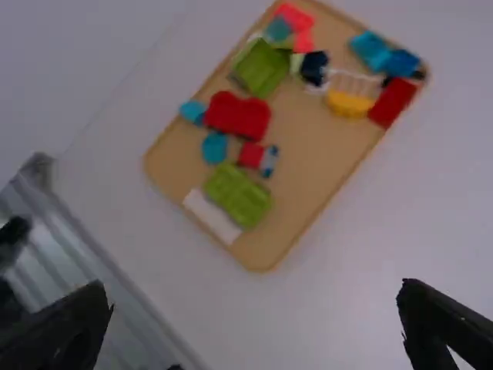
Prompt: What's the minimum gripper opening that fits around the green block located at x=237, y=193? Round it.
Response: 6 cm

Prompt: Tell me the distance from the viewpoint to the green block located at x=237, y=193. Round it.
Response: 41 cm

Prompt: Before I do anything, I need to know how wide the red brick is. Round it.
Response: 4 cm

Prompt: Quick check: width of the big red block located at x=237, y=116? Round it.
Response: 5 cm

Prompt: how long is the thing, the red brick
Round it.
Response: 7 cm

